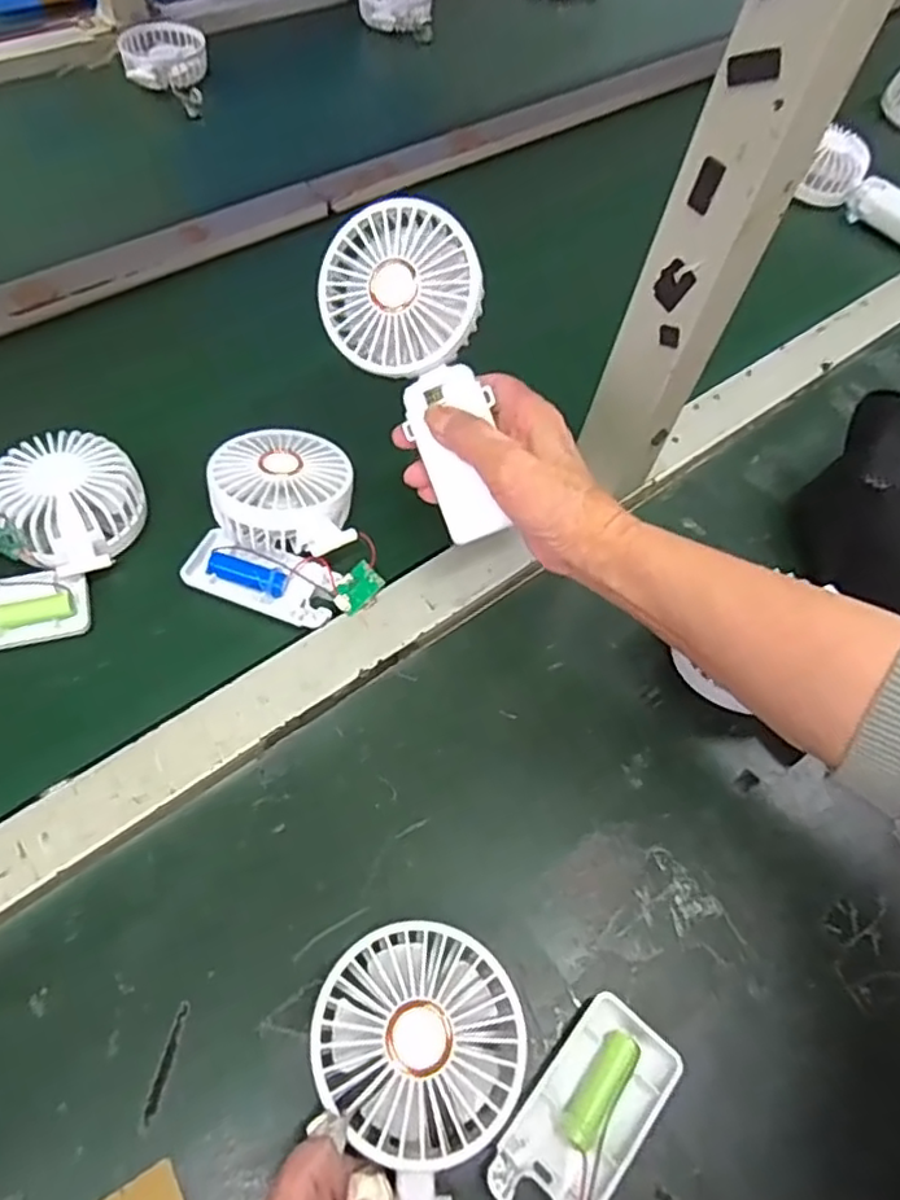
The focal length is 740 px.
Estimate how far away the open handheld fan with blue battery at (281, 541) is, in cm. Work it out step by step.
Edges: (181, 578), (382, 578)
Real size ≈ 12.5 cm
Apparent size = 382 - 181 = 201 px
Distance = focal length * real size / apparent size = 740 * 12.5 / 201 = 46.0 cm
